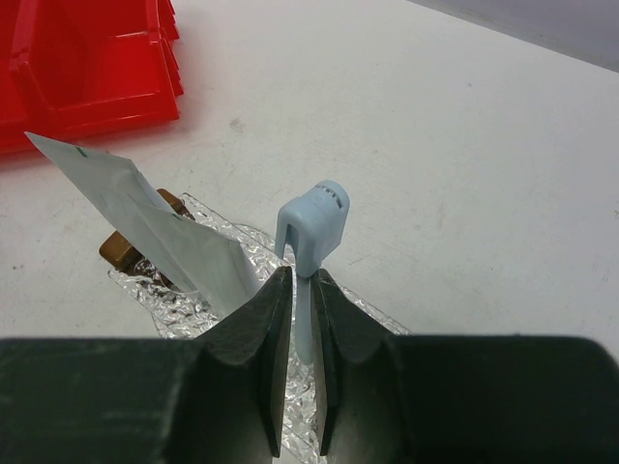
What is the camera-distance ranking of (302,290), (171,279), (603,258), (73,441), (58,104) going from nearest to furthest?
(73,441), (302,290), (171,279), (603,258), (58,104)

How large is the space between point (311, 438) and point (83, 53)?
0.459m

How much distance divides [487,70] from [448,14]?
10.2 centimetres

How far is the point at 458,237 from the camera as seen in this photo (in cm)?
31.9

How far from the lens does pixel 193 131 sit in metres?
0.383

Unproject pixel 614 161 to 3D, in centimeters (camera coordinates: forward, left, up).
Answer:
(34.2, -27.9, 6.2)

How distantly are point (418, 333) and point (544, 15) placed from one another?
392mm

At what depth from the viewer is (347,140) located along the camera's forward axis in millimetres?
369

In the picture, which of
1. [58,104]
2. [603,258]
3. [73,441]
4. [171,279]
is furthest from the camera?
[58,104]

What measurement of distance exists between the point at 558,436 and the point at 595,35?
1.748 ft

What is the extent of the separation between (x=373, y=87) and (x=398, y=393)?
0.404 meters

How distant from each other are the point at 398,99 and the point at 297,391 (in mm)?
293

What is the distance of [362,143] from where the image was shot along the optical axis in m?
0.366

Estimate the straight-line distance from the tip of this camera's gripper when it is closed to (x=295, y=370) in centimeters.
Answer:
14.9

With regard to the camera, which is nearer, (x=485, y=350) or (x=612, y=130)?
(x=485, y=350)

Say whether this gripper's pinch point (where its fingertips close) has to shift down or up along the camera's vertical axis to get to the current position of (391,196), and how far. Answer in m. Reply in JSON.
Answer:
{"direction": "up", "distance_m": 0.049}

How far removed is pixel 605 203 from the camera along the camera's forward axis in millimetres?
325

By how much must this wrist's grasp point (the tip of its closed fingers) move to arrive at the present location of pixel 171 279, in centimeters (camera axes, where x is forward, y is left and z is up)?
(8.5, 8.1, -1.2)

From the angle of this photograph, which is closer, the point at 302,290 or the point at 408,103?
the point at 302,290

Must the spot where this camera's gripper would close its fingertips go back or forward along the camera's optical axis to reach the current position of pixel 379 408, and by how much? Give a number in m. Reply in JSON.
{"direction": "back", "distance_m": 0.111}

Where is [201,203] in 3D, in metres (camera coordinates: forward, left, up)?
(0.346, 0.096, 0.025)

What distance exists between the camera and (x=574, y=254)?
30.7cm

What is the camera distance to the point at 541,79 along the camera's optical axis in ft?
1.274

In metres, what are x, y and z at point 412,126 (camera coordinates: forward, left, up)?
(0.372, -0.103, 0.102)

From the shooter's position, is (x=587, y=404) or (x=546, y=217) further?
(x=546, y=217)

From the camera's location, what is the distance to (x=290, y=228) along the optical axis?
0.408 ft

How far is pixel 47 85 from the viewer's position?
34.4 cm
